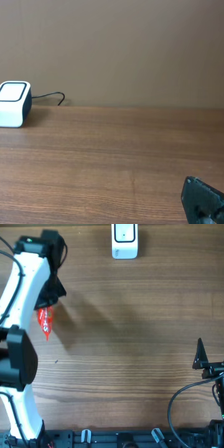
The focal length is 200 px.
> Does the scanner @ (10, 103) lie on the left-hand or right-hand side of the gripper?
Left
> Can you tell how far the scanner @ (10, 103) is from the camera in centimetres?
49.9 centimeters
